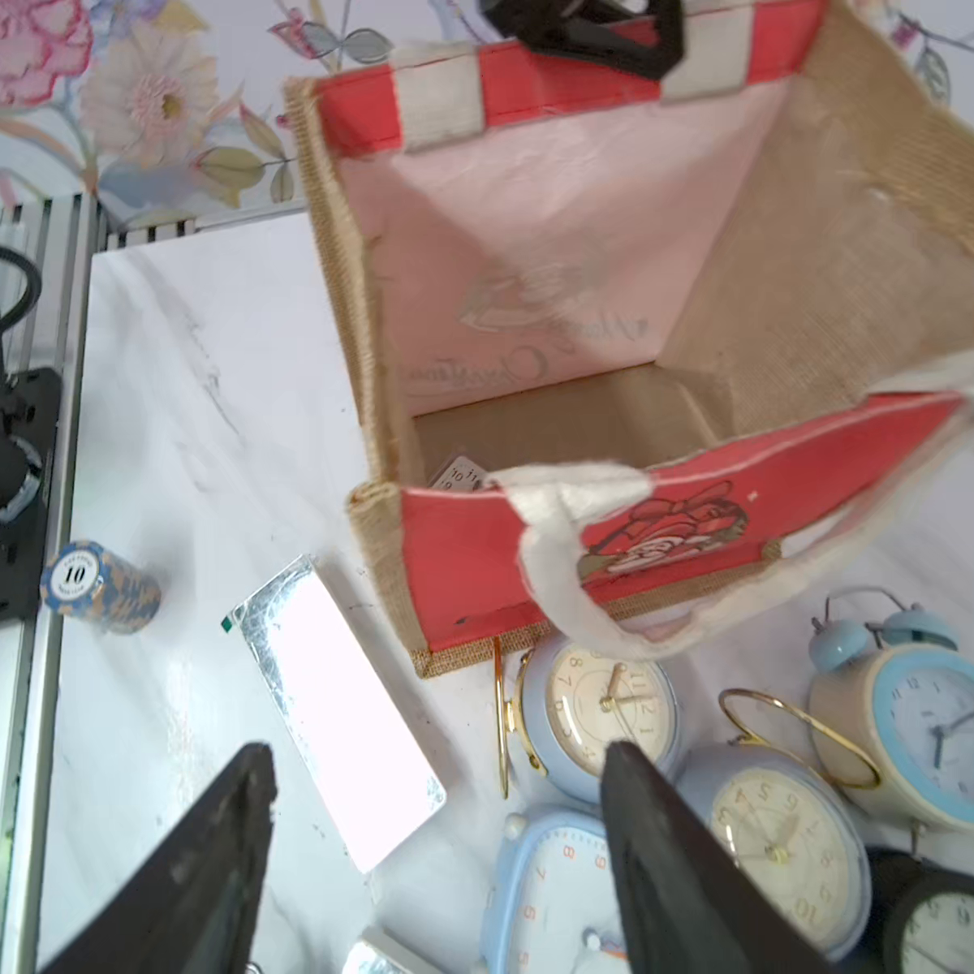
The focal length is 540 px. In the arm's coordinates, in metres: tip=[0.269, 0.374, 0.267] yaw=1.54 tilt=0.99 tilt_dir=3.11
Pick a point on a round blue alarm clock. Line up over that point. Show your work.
Round blue alarm clock: at (596, 717)
Going straight down, the gripper lands at: (438, 797)
Gap right in the image: about 0.084 m
Gap up in the image: about 0.035 m
Image right, in the arm's axes = (cos(yaw), sin(yaw)) = (cos(1.54), sin(1.54)) = (0.031, 1.000)
Image up, in the arm's axes = (-sin(yaw), cos(yaw)) = (-1.000, 0.031)
Move = gap right * image right + gap up * image up = 0.084 * (0.031, 1.000) + 0.035 * (-1.000, 0.031) = (-0.032, 0.085) m
New position = tip + move = (0.269, 0.374) + (-0.032, 0.085) = (0.237, 0.459) m
Distance to move = sqrt((-0.032)^2 + 0.085^2) = 0.091 m
Already lined up (within 0.02 m)? 0.091 >= 0.02, so no
